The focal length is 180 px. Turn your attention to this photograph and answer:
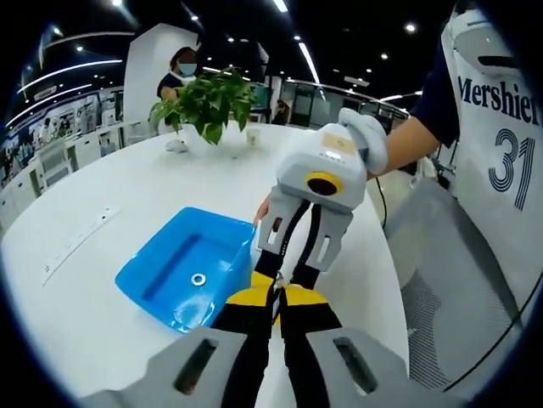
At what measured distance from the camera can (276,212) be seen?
17.3 cm

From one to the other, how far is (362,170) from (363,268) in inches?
8.55

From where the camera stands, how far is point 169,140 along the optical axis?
2.712ft

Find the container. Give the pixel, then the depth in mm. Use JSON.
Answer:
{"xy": [182, 256], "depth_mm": 236}

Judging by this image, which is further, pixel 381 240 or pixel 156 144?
pixel 156 144

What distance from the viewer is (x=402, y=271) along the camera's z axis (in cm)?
26.7

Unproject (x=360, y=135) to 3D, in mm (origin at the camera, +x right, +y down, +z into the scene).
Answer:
(70, -56, 126)

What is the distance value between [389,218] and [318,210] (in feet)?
1.029

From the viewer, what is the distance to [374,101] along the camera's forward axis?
471.1 cm

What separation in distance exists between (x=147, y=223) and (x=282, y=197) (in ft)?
0.909

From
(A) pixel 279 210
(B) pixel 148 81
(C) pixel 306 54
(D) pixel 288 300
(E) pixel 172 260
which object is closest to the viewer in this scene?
(D) pixel 288 300

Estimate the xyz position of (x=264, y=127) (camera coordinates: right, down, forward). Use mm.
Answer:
(-86, -686, 1476)

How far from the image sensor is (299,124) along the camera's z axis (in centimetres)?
568.9

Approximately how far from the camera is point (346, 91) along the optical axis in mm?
4887

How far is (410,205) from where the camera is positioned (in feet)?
1.052

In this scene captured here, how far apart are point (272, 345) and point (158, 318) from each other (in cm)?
12.1

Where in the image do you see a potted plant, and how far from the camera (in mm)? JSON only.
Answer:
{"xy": [208, 102], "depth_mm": 460}

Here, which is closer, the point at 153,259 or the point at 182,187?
the point at 153,259

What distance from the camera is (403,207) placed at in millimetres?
339
